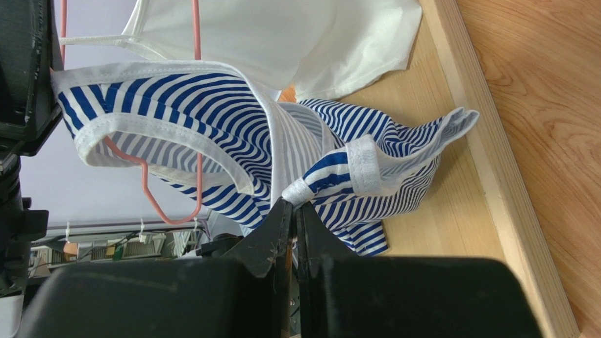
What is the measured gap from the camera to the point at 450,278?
0.108ft

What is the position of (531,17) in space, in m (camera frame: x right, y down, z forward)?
(0.214, -0.140, 0.291)

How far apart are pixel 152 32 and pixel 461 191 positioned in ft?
1.224

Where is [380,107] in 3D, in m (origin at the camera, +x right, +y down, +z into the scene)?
(0.107, -0.083, 0.424)

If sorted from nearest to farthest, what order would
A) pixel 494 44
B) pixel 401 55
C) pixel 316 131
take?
1. pixel 316 131
2. pixel 494 44
3. pixel 401 55

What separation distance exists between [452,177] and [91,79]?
333 millimetres

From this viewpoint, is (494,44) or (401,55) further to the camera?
(401,55)

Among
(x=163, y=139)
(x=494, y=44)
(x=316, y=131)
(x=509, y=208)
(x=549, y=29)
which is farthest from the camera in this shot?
(x=494, y=44)

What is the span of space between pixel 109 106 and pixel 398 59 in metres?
0.328

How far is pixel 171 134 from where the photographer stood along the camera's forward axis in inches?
7.05

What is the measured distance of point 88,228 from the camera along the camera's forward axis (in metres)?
0.739

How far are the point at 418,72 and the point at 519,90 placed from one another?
0.370ft

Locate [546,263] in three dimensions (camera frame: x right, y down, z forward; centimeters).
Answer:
(20.5, 7.9, 26.4)

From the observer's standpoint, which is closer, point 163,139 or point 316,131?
point 163,139

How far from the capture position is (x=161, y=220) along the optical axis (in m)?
0.844

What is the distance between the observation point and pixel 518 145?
297 mm

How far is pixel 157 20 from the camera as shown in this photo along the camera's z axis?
0.332 meters

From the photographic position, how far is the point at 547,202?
0.278 meters

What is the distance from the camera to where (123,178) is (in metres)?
0.711

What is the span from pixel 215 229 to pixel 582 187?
76.7 centimetres

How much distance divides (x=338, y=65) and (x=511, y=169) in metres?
0.278

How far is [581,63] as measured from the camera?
10.33 inches
